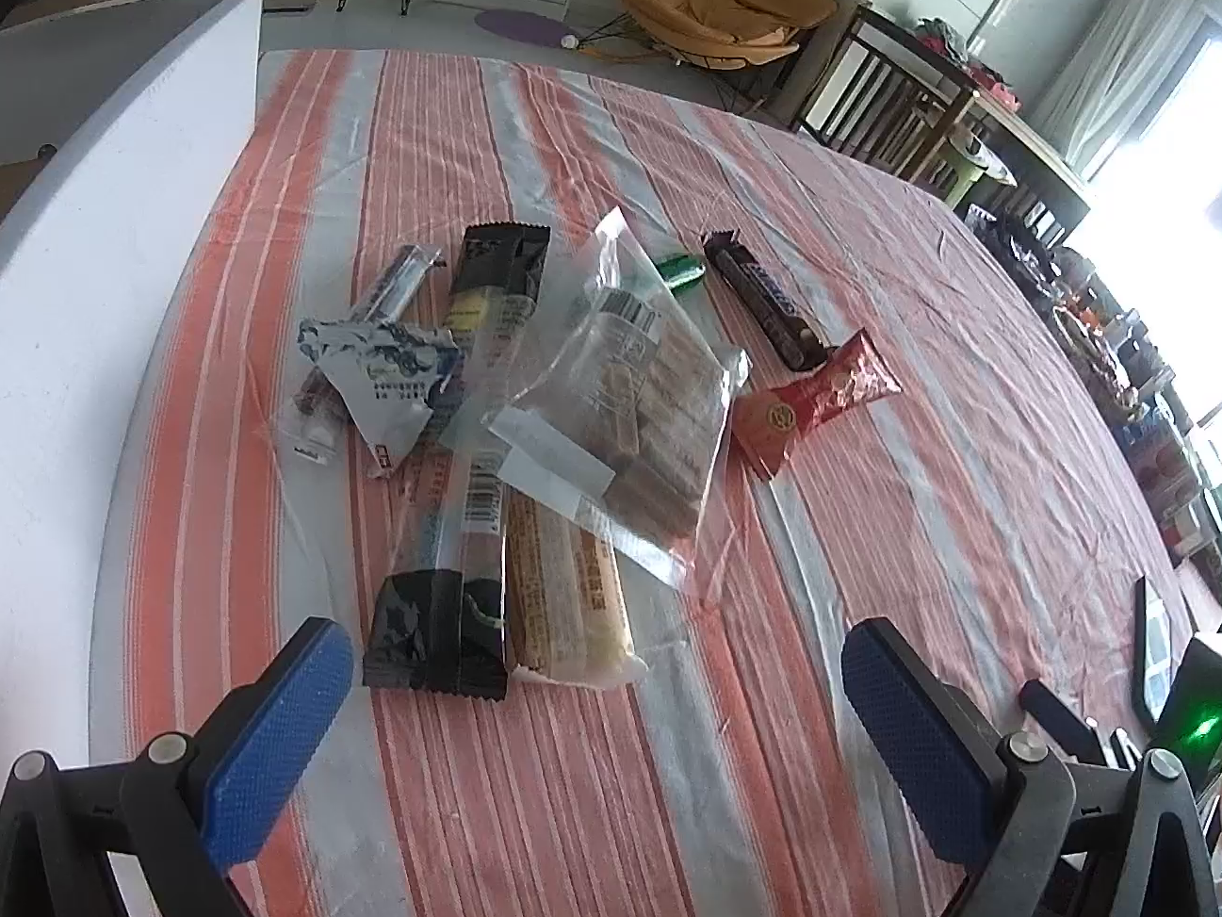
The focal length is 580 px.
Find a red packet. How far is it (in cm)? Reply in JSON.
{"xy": [813, 404], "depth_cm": 26.2}
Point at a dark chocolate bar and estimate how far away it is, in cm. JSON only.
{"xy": [761, 305], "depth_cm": 32.3}
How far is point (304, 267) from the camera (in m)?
0.24
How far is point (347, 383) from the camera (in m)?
0.18
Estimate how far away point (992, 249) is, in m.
0.77
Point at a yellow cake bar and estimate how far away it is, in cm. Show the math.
Location: (573, 599)
Edge pixels: (506, 591), (621, 587)
Span in the image = sqrt((621 - 506)**2 + (591 - 587)**2) = 115 px
Real span ~ 3.7 cm
Depth = focal length * real span / span in the image = 580 * 3.7 / 115 = 18.7 cm
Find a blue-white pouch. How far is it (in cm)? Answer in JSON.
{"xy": [389, 376], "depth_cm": 17.4}
